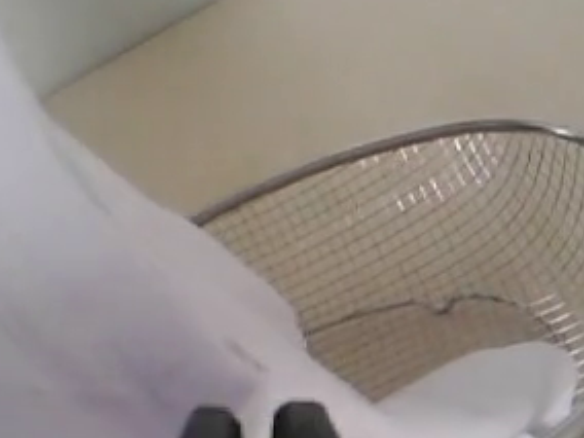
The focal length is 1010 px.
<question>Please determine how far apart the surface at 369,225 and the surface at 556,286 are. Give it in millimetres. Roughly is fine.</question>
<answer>About 102 millimeters apart.</answer>
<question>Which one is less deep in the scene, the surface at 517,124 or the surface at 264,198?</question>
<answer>Going with the surface at 517,124.</answer>
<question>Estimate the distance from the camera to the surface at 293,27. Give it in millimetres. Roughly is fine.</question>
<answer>Maybe 746 millimeters.</answer>
